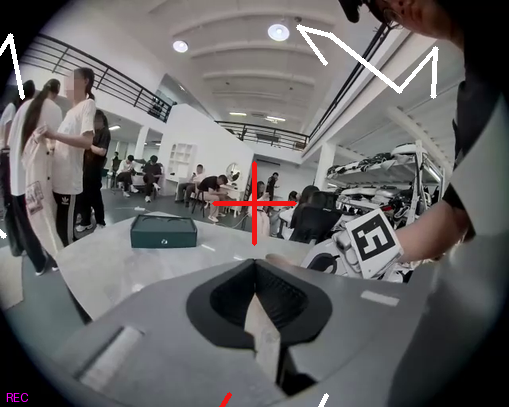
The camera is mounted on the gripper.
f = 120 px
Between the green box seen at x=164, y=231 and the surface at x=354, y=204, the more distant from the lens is the surface at x=354, y=204.
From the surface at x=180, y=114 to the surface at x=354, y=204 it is 5.84 m.
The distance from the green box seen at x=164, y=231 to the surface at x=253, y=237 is 0.48 m.
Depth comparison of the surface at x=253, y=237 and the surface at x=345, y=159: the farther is the surface at x=345, y=159.
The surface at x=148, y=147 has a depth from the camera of 3.88 m.
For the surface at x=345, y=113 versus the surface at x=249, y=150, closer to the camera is the surface at x=345, y=113.
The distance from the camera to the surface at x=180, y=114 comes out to 3.67 m.
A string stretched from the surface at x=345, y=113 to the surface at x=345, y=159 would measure 1.82 m.
